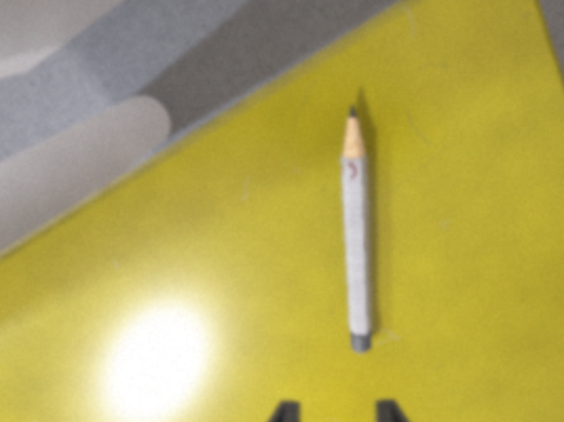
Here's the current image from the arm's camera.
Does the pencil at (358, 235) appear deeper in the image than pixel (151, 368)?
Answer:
Nope
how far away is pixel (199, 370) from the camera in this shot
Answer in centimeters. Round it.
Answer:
Maybe 21 cm.
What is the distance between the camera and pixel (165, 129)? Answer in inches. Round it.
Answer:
About 37 in from the camera.
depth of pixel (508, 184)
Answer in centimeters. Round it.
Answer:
Its depth is about 17 cm.
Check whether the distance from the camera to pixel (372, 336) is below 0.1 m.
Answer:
Nope
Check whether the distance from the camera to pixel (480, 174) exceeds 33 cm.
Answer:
Nope
